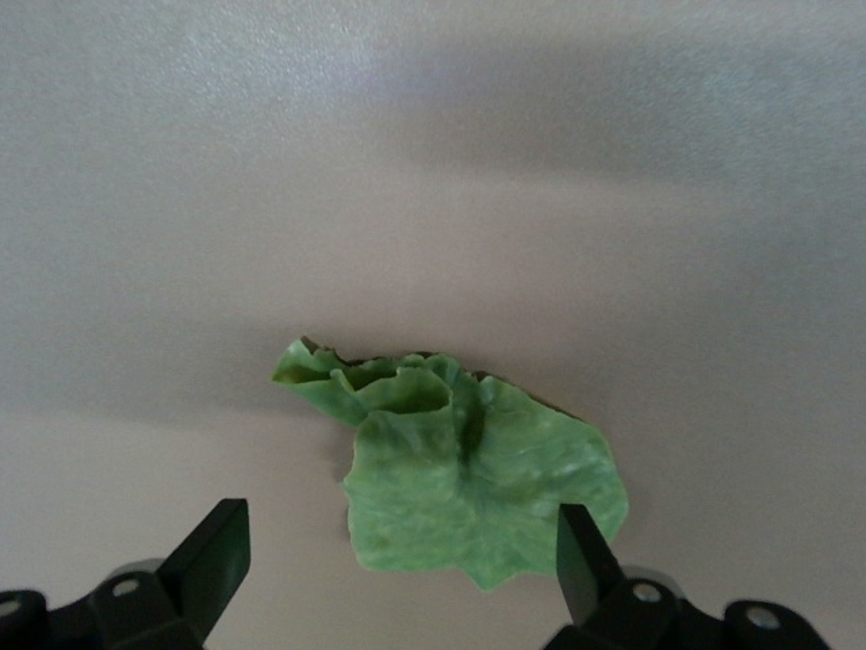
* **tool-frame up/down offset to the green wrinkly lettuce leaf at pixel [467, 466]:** up by 8 mm
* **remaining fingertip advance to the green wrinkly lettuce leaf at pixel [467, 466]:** 35 mm
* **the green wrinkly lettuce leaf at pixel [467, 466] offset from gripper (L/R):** right by 22 mm
